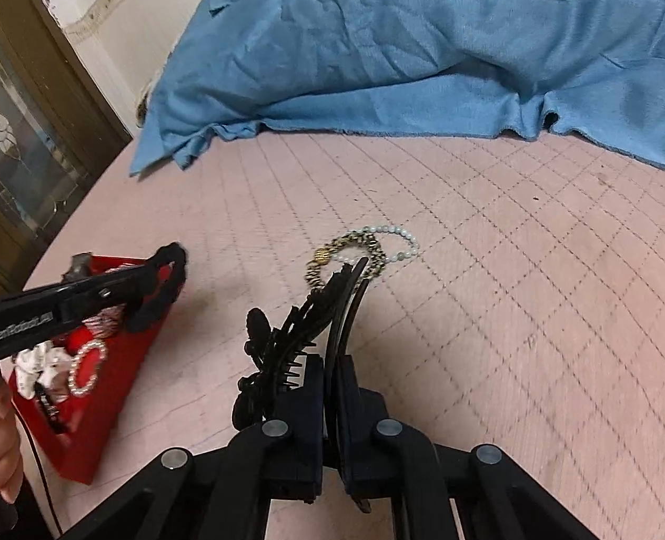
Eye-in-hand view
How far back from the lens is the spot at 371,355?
20.7 centimetres.

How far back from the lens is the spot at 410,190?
28.9 centimetres.

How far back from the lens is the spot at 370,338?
21.4 centimetres.

